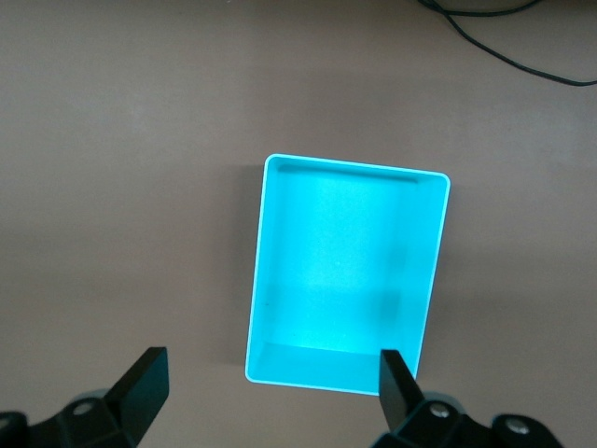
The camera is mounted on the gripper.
farther one between point (19, 395) and point (526, 45)	point (19, 395)
the cyan bin at (345, 280) z distance from camera (m)	0.591
nearest to cam (point (439, 302)|point (443, 408))	point (443, 408)
depth at point (185, 383) (m)	0.623
3D distance between the cyan bin at (345, 280) and point (443, 408) (m)	0.490
point (196, 292) distance from lens (m)	0.601
estimated 3D distance, point (526, 45) to point (19, 395) (m)	1.018
